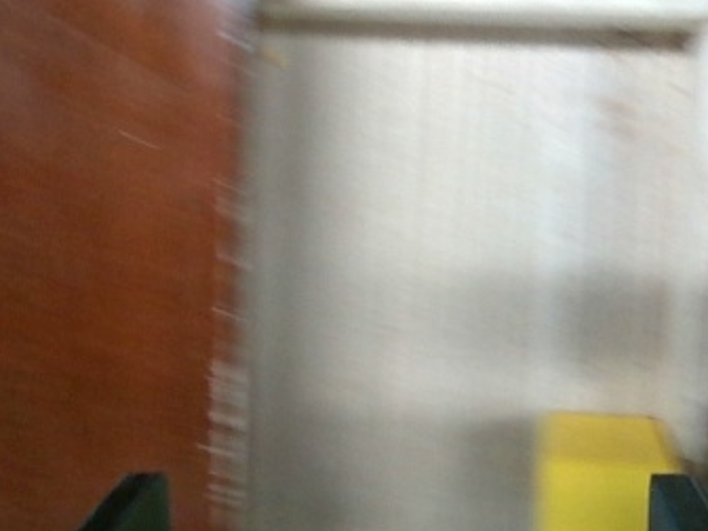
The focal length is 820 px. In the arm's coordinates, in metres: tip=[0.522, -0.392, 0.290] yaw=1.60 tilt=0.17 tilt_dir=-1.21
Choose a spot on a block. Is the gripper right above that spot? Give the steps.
Block: at (597, 496)
Where the gripper would land: (502, 282)
Offset right in the image: about 0.040 m
Offset up in the image: about -0.067 m
Image right, in the arm's axes = (cos(yaw), sin(yaw)) = (cos(1.60), sin(1.60)) = (-0.029, 1.000)
Image up, in the arm's axes = (-sin(yaw), cos(yaw)) = (-1.000, -0.029)
Move = offset right * image right + offset up * image up = 0.040 * (-0.029, 1.000) + (-0.067) * (-1.000, -0.029) = (0.066, 0.042) m
Goal = tip + move = (0.522, -0.392) + (0.066, 0.042) = (0.588, -0.350) m
Distance to move = sqrt(0.066^2 + 0.042^2) = 0.078 m
Lined up (within 0.02 m)? 0.078 >= 0.02, so no
